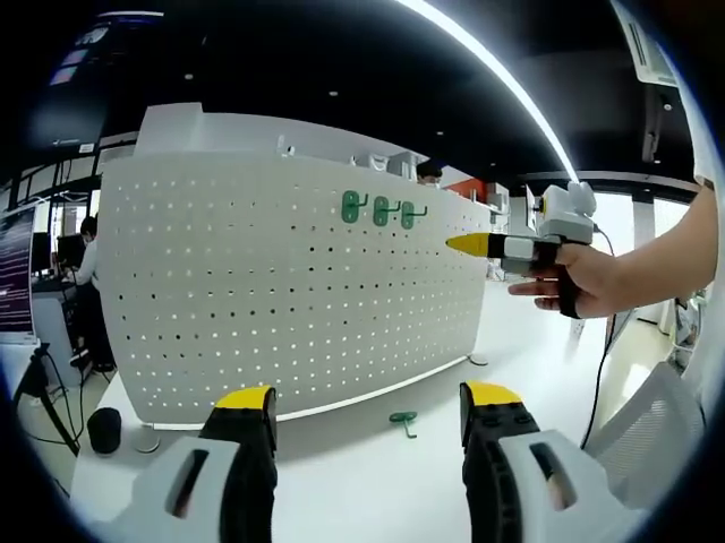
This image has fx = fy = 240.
Query: So which is further, pixel <322, 451> or pixel <485, 126>?
Result: pixel <485, 126>
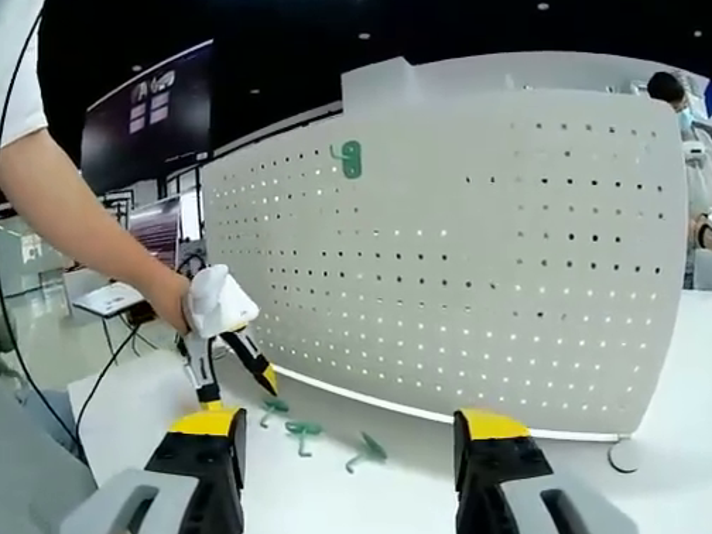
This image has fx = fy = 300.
Query: So which is further, pixel <328, 133> or pixel <249, 212>?
Result: pixel <249, 212>
